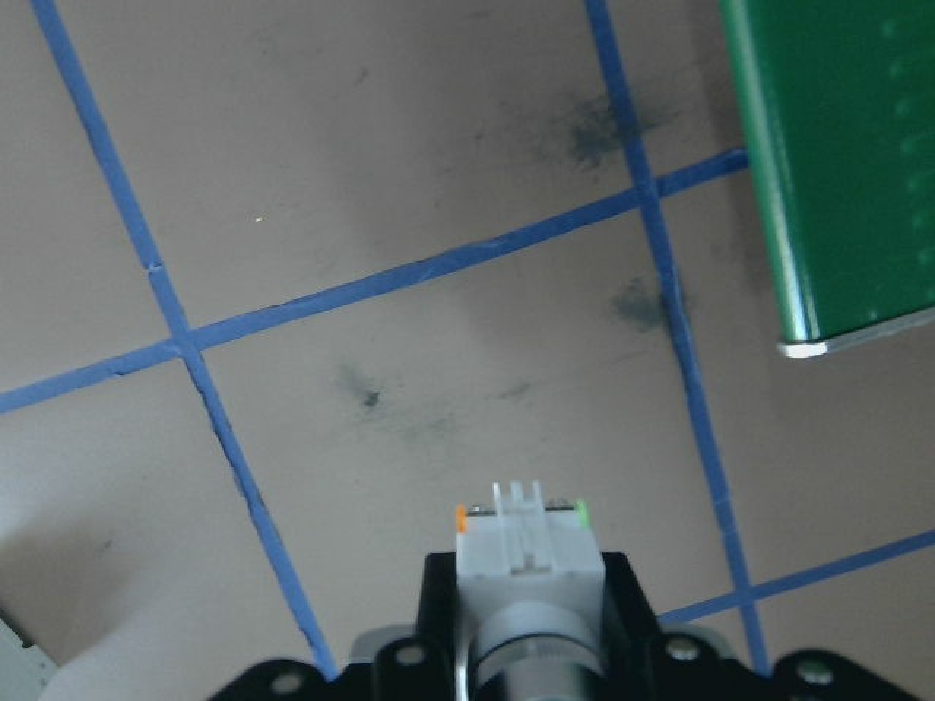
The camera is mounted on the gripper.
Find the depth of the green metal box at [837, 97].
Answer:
roughly 0.262 m
